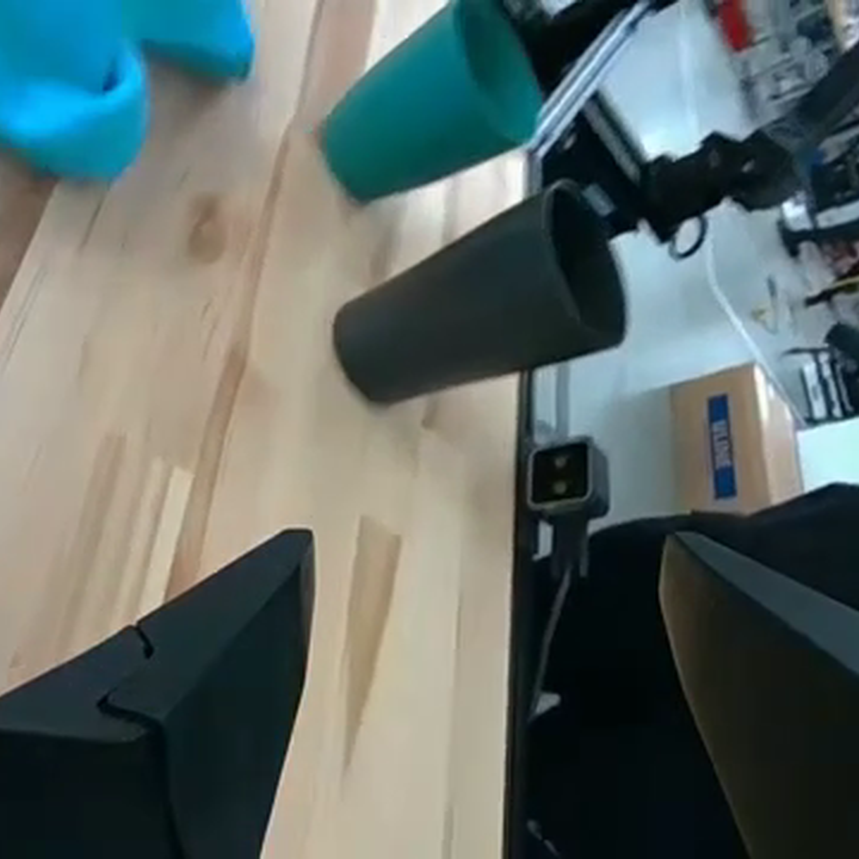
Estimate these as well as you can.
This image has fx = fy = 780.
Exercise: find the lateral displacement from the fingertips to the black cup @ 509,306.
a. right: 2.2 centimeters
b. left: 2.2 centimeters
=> a. right: 2.2 centimeters
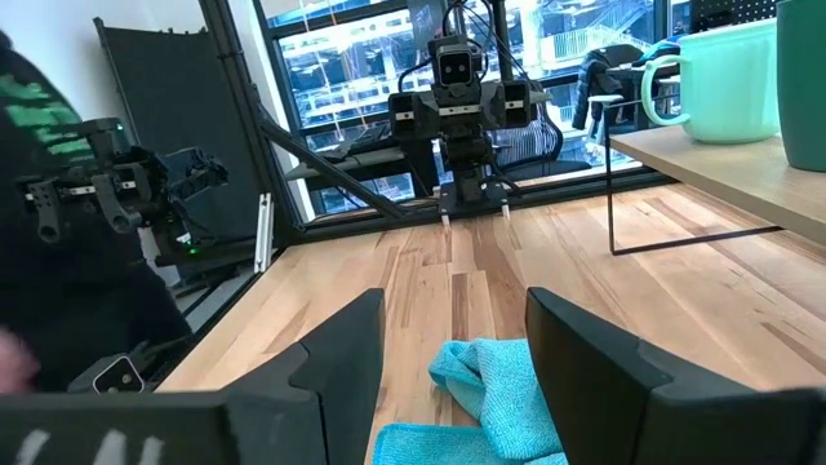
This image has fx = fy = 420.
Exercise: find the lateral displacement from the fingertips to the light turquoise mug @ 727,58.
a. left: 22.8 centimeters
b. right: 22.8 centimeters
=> b. right: 22.8 centimeters
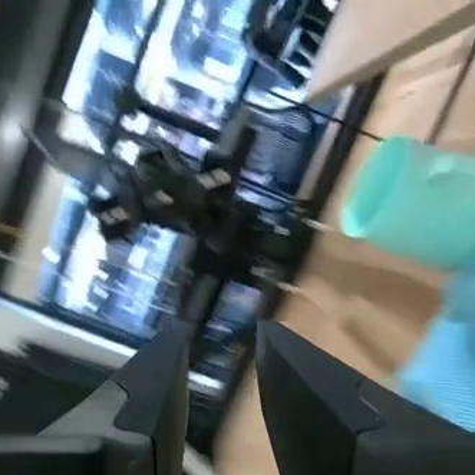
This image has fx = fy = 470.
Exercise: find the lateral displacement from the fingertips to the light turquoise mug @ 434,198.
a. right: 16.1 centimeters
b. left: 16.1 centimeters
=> a. right: 16.1 centimeters
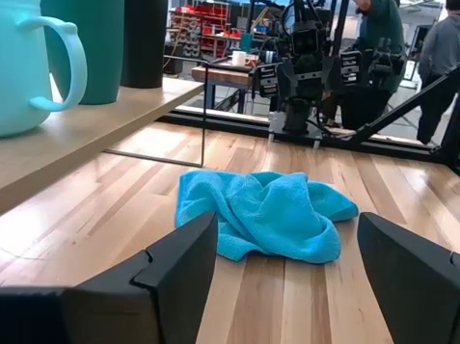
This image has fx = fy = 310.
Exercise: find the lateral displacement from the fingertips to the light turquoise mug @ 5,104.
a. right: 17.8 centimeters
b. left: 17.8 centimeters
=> b. left: 17.8 centimeters
